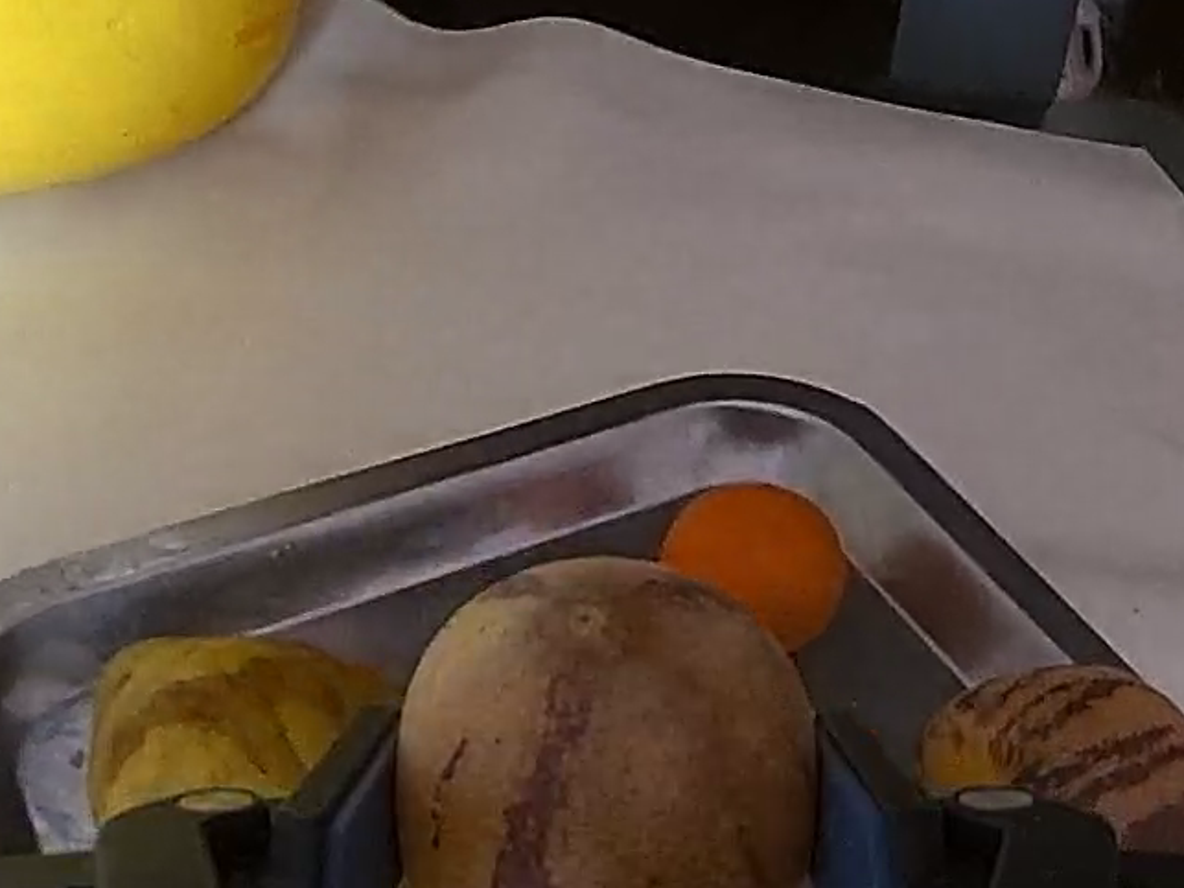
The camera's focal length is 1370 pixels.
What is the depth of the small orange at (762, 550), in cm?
24.2
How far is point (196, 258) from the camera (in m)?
0.348
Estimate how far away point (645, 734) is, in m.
0.128
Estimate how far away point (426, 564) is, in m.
0.261
